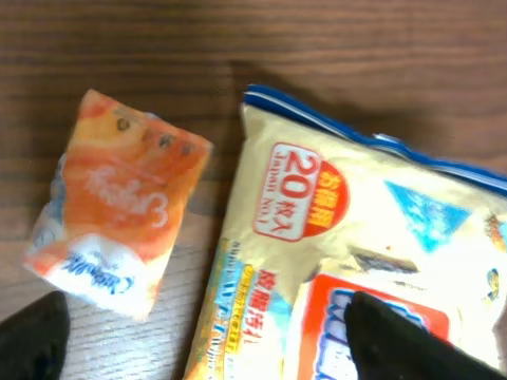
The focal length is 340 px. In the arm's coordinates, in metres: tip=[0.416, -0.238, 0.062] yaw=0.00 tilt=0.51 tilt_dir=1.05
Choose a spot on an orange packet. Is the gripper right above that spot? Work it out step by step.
Orange packet: pixel (132, 163)
Spot straight below the gripper: (162, 258)
Offset right in the image ≈ -0.017 m
Offset up in the image ≈ 0.043 m
Image right, in the arm's axes = (cos(yaw), sin(yaw)) = (cos(0.00), sin(0.00)) = (1.000, 0.000)
Image up, in the arm's axes = (-sin(yaw), cos(yaw)) = (0.000, 1.000)
Move = offset right × image right + offset up × image up = -0.017 × (1.000, 0.000) + 0.043 × (0.000, 1.000) = (-0.017, 0.043) m
Target = tip + move = (0.416, -0.238) + (-0.017, 0.043) = (0.399, -0.195) m
Length of the move = √((-0.017)² + 0.043²) = 0.046 m
Lined up (within 0.02 m)? 0.046 ≥ 0.02, so no
